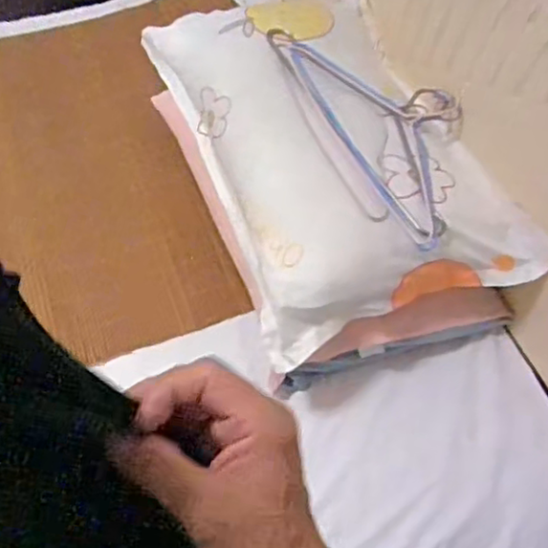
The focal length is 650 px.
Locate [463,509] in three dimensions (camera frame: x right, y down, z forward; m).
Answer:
(0.247, 0.307, 0.857)

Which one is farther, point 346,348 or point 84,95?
point 84,95

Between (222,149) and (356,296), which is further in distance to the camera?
(222,149)

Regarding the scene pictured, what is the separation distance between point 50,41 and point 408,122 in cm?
108.8

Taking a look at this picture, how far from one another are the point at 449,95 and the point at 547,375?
0.467 metres

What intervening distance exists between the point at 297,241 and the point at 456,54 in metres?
0.437

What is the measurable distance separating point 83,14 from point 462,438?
1.407 meters

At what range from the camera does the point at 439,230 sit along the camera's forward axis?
35.46 inches

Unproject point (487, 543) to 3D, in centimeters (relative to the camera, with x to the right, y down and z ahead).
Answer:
(28.1, 35.5, 86.5)

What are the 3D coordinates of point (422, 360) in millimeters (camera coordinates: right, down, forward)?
(230, 134, 1014)

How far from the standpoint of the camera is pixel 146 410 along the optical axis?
12.49 inches

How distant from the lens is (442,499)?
861 millimetres

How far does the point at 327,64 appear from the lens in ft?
3.557

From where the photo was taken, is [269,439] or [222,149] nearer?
[269,439]

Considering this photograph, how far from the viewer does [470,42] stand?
39.81 inches

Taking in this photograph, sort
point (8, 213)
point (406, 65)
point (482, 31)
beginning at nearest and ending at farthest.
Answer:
point (482, 31) < point (406, 65) < point (8, 213)

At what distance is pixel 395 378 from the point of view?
991 millimetres

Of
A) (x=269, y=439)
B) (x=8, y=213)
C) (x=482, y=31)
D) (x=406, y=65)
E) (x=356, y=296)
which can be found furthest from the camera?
(x=8, y=213)

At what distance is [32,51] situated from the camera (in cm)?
166.2

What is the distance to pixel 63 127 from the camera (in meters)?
1.768

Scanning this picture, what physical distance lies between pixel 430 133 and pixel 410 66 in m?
0.159

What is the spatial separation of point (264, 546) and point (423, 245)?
2.082 feet

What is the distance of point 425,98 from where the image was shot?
1.071 meters
